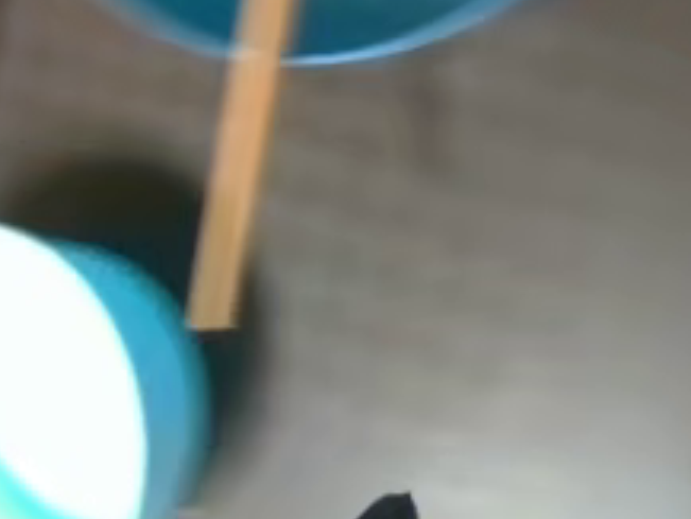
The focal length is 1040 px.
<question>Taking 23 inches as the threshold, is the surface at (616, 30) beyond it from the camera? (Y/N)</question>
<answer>N</answer>
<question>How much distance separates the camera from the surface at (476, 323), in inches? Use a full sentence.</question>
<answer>Measured from the camera, the surface at (476, 323) is 11.7 inches away.</answer>
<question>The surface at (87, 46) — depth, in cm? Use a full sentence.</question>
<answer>Along the camera's viewing axis, the surface at (87, 46) is 35.8 centimeters out.</answer>
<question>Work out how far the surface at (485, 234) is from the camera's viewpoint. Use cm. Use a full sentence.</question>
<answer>The camera sees the surface at (485, 234) at a depth of 29.4 centimeters.</answer>
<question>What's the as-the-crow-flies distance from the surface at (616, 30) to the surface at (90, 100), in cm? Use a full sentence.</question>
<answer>The surface at (90, 100) lies at a distance from the surface at (616, 30) of about 17.7 centimeters.</answer>
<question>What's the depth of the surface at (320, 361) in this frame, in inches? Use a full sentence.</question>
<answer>The surface at (320, 361) is at a depth of 12.7 inches.</answer>
